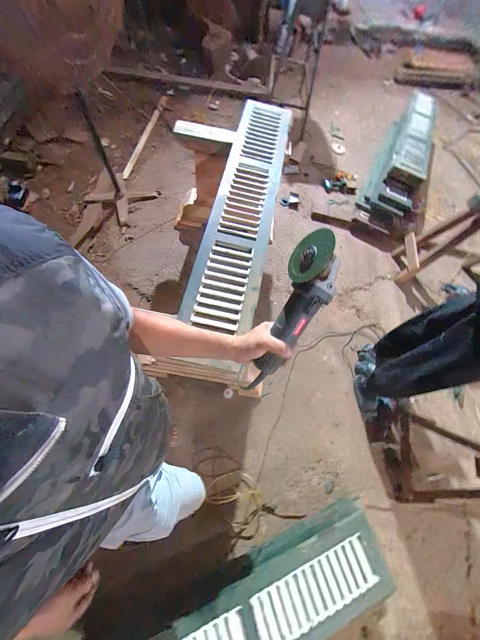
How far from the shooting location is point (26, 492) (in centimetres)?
16.9

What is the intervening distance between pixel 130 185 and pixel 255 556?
2.468 metres

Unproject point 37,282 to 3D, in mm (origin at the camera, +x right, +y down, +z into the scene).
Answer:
(-152, -28, 170)

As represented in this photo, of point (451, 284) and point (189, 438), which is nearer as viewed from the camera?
point (189, 438)

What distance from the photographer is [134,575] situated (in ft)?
3.382

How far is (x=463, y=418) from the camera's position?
4.681ft

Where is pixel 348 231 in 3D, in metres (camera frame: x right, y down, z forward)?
(0.927, -0.752, 1.938)

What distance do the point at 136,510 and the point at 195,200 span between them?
1.715 metres

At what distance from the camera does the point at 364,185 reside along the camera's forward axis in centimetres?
191.4

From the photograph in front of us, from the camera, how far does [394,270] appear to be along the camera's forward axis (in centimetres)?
176.0

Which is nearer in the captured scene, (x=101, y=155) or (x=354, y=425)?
(x=354, y=425)

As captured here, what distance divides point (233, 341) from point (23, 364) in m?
0.318

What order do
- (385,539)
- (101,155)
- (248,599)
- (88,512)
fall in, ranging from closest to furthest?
(88,512)
(248,599)
(385,539)
(101,155)

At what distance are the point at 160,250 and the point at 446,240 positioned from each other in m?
2.000

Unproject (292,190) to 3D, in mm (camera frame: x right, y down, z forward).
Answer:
(465, -1144, 1998)

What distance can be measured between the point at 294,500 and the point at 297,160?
106.81 inches

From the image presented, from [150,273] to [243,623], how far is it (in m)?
1.767

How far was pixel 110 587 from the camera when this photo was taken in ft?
3.251

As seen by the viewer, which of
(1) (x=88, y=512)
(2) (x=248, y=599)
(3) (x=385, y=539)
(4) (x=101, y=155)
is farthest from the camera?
(4) (x=101, y=155)

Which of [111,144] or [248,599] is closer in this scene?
[248,599]

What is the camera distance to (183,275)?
1631 millimetres

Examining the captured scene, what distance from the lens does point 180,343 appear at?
44.4cm

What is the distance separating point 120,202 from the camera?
170.5cm
